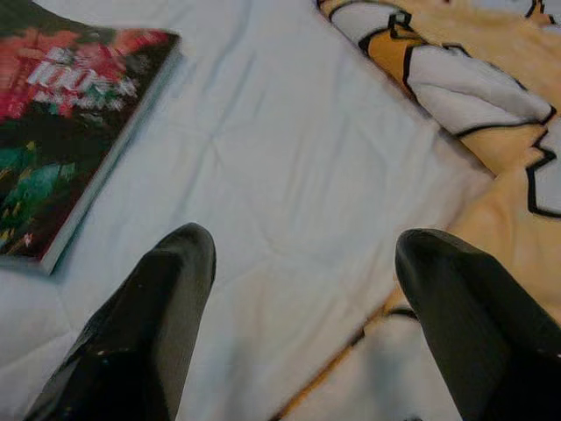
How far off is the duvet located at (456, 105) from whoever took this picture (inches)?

~11.1 inches

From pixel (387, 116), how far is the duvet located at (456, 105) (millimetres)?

~53 millimetres

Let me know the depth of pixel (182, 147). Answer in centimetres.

~24.5 centimetres

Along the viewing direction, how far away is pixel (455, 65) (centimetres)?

~29.7 centimetres

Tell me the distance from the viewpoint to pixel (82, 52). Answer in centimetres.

~27.2 centimetres

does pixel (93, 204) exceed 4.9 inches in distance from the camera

yes

